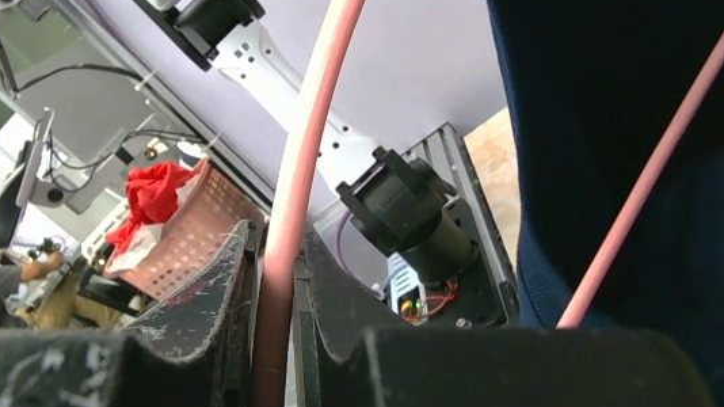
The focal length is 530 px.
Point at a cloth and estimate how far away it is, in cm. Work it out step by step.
Position in the image: (151, 186)
Edge pixels: (121, 252), (167, 163)
Size in the image = sqrt((167 - 121)**2 + (252 - 163)**2) = 100 px
Physical size ~ 18.1 cm
Distance from the camera = focal length * physical size / size in the image = 530 * 18.1 / 100 = 95.9 cm
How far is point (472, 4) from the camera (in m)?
0.730
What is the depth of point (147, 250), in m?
0.916
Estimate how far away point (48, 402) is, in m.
0.031
